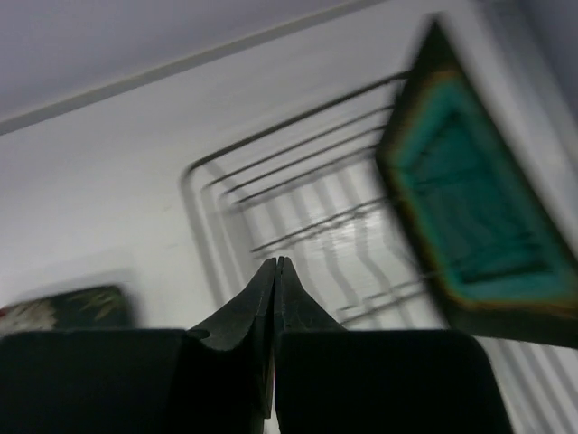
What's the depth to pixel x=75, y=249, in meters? 0.47 meters
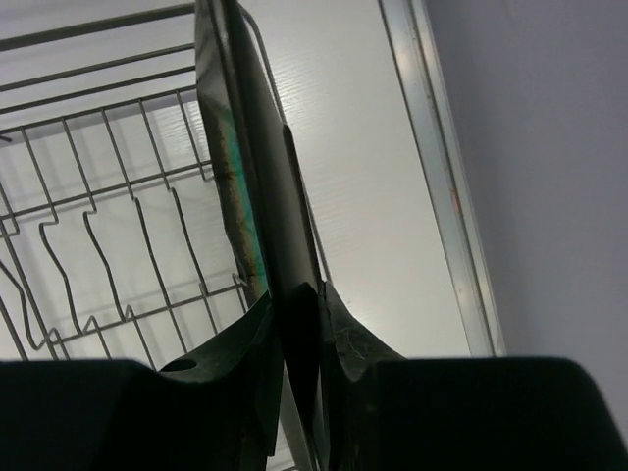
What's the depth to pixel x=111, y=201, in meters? 0.33 meters
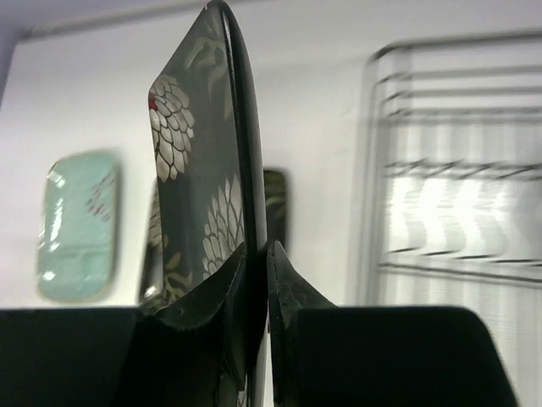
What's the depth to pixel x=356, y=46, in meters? 0.43 meters
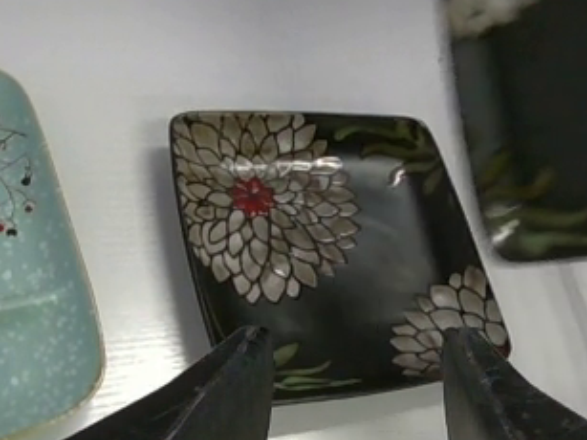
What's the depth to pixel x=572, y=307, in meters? 0.52 meters
